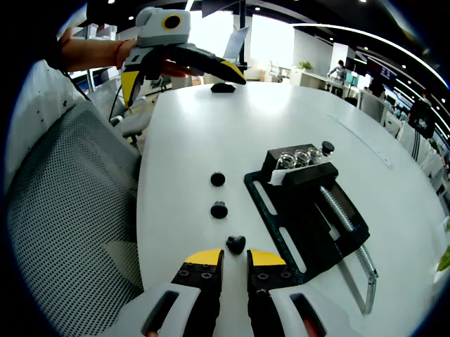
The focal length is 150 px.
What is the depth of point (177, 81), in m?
1.953
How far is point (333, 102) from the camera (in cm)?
61.4
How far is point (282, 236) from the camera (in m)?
0.142
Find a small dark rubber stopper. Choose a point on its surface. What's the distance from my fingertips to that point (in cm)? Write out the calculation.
Where the fingertips would meet: pixel (235, 247), depth ≈ 12.5 cm
Small dark rubber stopper: pixel (236, 243), depth ≈ 13.0 cm
Forward = object depth - fingertip depth = 13.0 - 12.5 = 0.5 cm
Right of the fingertips ≈ 0.1 cm
Down from the fingertips ≈ -0.2 cm
Distance = √(forward² + right² + down²) = √(0.5² + 0.1² + (-0.2)²) = 0.5 cm
